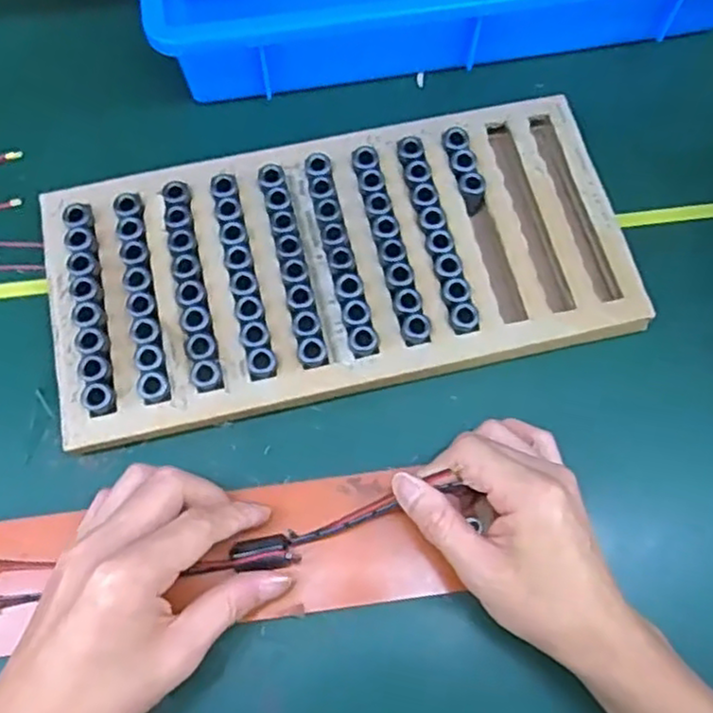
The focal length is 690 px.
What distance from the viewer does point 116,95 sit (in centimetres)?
51.3

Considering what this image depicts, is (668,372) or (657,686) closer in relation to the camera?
(657,686)

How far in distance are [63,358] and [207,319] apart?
89mm

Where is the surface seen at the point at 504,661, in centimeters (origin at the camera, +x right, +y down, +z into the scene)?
(8.0, 16.6, 37.6)

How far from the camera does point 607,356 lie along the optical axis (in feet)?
1.464

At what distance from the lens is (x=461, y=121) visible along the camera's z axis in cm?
47.4

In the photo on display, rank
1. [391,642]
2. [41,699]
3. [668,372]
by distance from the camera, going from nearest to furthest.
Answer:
[41,699]
[391,642]
[668,372]

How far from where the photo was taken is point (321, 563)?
0.390 metres

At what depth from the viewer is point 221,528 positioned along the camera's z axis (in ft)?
1.168

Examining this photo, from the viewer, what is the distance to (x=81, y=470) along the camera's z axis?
0.420 meters

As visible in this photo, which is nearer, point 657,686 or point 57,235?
point 657,686

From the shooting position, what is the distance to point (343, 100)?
513 millimetres

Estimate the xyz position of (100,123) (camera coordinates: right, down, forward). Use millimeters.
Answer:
(-185, -169, 506)

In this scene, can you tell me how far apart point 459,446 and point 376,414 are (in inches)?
3.29

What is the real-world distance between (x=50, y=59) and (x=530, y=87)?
14.33 inches

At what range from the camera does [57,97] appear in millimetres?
520

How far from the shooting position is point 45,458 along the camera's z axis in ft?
1.373

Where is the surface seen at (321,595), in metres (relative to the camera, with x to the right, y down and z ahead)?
(-0.019, 0.132, 0.384)

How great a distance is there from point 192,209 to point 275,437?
0.511 feet

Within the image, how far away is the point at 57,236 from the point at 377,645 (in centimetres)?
31.5

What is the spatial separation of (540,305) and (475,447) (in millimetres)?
120

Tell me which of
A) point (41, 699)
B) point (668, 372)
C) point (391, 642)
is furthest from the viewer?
point (668, 372)

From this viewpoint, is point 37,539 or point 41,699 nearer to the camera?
point 41,699
